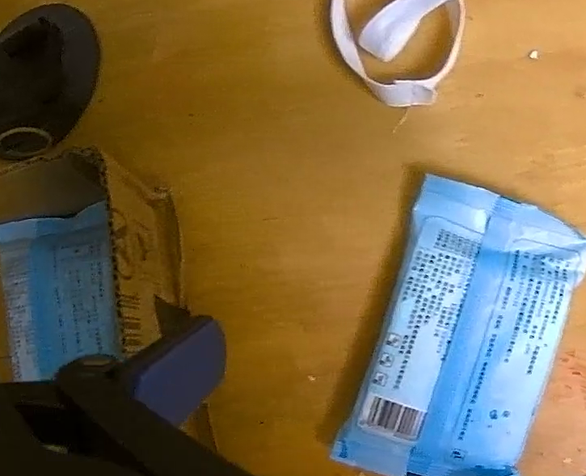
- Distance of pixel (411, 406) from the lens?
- That's 9.1 in.
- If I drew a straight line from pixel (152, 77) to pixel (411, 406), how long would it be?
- Just about 7.8 in.
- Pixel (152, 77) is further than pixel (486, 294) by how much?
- It's 2.4 in farther away.
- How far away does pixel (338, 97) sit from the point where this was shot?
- It's about 10.7 in away.
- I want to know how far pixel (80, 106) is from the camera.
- 11.7 in from the camera.
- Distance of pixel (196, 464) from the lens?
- Pixel (196, 464) sits about 2.7 in away.
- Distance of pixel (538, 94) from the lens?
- That's 10.0 in.
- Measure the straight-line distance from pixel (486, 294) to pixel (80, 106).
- It comes to 8.7 in.
